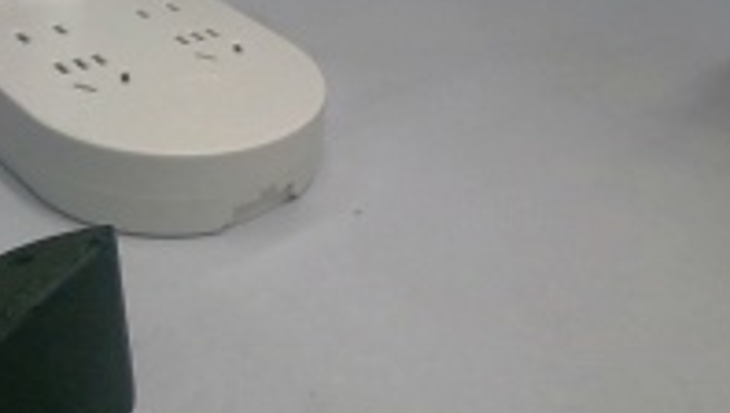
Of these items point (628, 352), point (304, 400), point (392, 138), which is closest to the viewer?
point (304, 400)

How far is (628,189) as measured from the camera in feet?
0.999

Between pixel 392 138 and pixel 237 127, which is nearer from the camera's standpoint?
pixel 237 127

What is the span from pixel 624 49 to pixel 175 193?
0.275 meters

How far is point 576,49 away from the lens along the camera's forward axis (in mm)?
407

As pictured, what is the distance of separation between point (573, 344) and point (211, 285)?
10.6 cm

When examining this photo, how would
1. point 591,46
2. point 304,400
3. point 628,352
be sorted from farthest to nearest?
point 591,46
point 628,352
point 304,400

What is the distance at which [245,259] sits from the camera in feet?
0.798

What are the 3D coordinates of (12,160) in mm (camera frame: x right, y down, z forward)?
(-106, -14, 254)

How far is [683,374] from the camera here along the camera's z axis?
22.6 centimetres

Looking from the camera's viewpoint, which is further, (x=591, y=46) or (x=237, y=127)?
(x=591, y=46)

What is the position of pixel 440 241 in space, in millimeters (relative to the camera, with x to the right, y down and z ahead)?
(25, 12, 263)

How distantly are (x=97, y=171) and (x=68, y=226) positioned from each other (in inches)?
0.89

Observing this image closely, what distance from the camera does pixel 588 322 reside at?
24.0cm

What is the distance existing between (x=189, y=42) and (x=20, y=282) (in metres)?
0.217

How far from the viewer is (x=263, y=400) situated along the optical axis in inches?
7.95

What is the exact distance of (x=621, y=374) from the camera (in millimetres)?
223

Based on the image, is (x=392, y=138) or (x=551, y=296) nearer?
(x=551, y=296)

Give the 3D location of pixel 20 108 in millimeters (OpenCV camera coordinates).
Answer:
(-99, -28, 242)

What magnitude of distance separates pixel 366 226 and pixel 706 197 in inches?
5.58

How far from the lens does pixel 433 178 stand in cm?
29.2

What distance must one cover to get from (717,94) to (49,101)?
30.6 centimetres

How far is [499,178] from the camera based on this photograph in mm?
298
